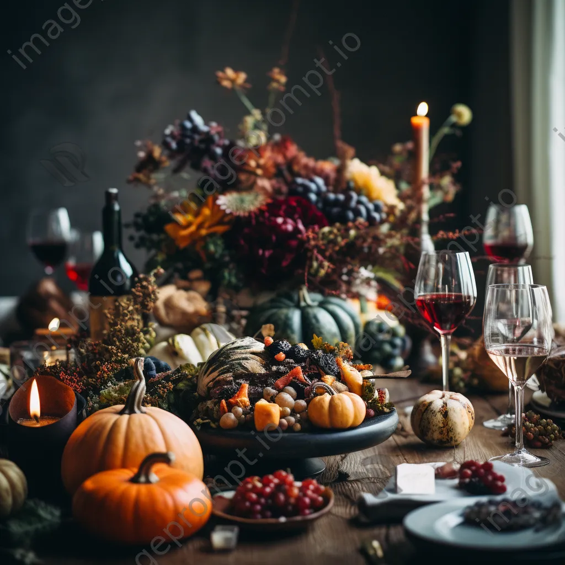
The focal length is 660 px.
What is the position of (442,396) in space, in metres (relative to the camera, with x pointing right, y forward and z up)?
(0.32, 1.32, -0.23)

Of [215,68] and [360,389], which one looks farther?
[215,68]

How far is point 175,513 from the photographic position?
0.84 m

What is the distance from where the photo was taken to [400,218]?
75.2 inches

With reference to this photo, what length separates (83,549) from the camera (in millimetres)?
843

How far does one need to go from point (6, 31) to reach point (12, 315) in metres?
2.19

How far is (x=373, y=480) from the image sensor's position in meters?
1.10

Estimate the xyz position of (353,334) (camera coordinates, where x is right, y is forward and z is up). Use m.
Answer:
(0.19, 1.78, -0.14)

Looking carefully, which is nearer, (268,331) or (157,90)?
(268,331)

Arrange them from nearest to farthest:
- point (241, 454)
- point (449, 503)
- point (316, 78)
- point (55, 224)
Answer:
point (449, 503) < point (241, 454) < point (55, 224) < point (316, 78)

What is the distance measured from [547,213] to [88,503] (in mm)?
2446

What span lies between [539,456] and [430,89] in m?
3.01

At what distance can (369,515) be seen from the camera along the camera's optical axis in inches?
35.9

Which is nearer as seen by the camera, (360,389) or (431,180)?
(360,389)

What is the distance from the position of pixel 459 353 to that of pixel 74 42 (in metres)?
3.34

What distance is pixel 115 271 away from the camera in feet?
5.26

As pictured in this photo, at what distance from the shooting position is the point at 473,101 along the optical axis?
12.2 ft

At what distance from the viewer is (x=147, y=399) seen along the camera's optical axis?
46.1 inches

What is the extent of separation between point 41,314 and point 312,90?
2139 millimetres

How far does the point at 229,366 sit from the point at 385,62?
10.2 ft

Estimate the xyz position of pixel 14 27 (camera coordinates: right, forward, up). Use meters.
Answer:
(-1.64, 4.06, 1.56)

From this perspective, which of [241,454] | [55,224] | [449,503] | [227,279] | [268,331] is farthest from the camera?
[55,224]

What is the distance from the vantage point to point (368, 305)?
6.82 feet
